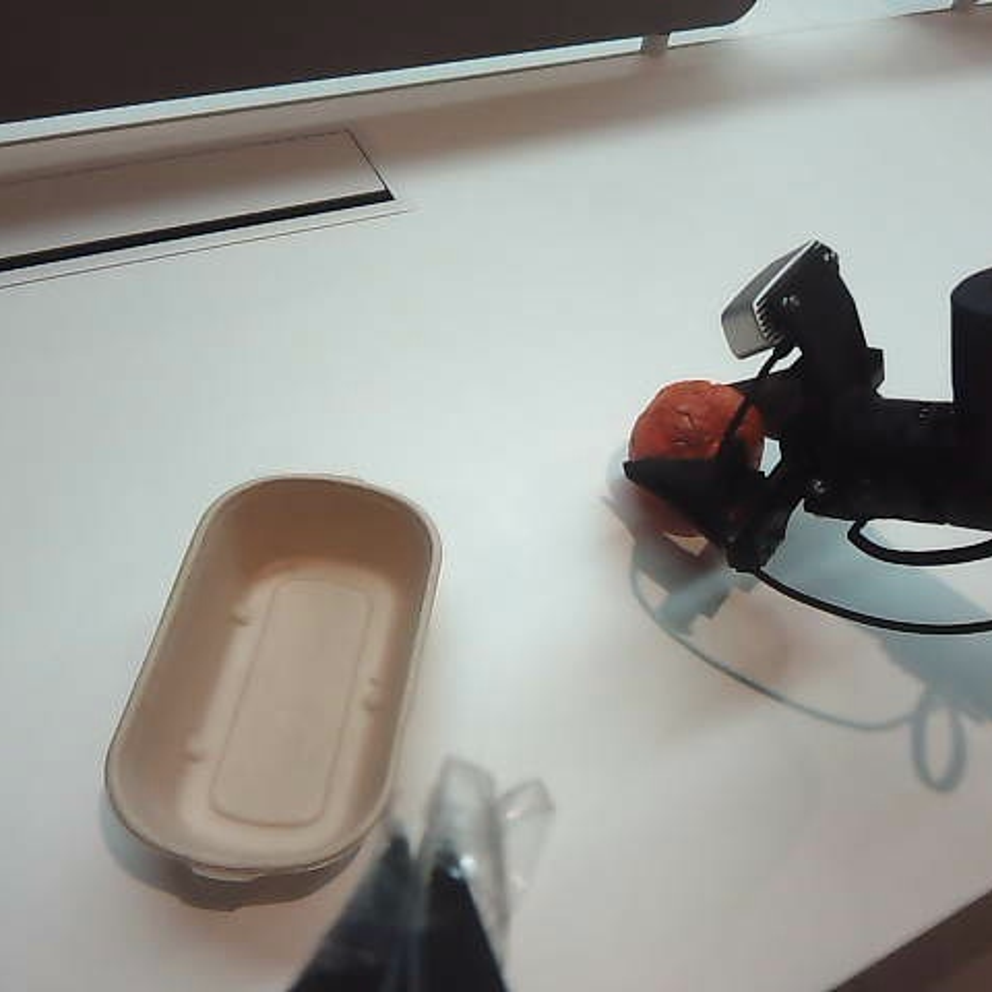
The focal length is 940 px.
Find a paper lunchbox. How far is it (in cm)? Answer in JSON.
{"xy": [280, 683], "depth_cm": 44.9}
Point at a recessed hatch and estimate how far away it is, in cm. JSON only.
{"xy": [120, 207], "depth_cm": 66.0}
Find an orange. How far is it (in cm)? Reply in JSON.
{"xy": [687, 426], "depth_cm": 49.3}
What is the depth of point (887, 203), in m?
0.775
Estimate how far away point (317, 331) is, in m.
0.606
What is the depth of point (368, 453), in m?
0.547
